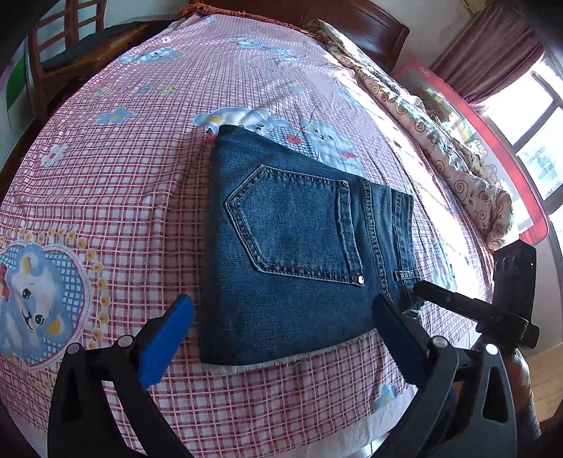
<question>The rolled patterned quilt seen at (439,140) — depth, in cm?</question>
<answer>59.2</answer>
<question>Distance of the folded blue jeans seen at (299,246) from camera < 13 cm? Yes or no?</question>
<answer>no</answer>
<question>How far away does the pink checked bed sheet seen at (123,175) sit from the point where this was shot, in cm?</question>
<answer>18.3</answer>
<question>Depth estimate for the point at (106,168), please. Use cm.</question>
<answer>17.7</answer>
<question>What's the camera depth reading for the point at (185,213), in cm?</question>
<answer>19.5</answer>
<question>What's the distance to the point at (429,261) from the camera position, in cm?</question>
<answer>32.7</answer>
<question>Straight-line distance, the point at (338,311) to the rolled patterned quilt seen at (439,140), in cm?</question>
<answer>80.8</answer>
